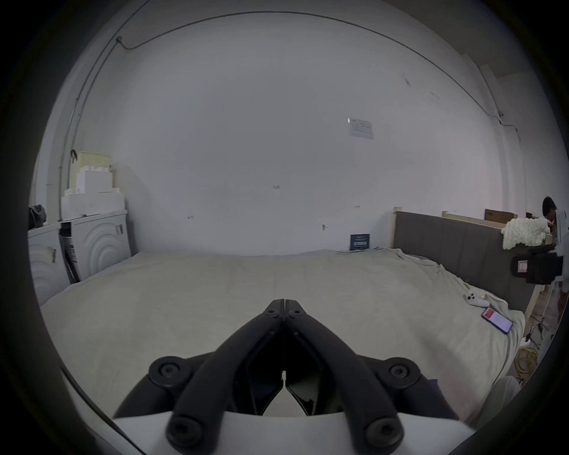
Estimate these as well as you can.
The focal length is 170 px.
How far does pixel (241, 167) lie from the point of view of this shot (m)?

1.102 m

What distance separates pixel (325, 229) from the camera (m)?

1.218 m

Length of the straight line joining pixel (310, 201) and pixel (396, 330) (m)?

0.959 m

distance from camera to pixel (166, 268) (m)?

0.784 m

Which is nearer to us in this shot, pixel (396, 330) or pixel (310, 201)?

pixel (396, 330)

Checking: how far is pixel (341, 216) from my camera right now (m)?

1.214 m

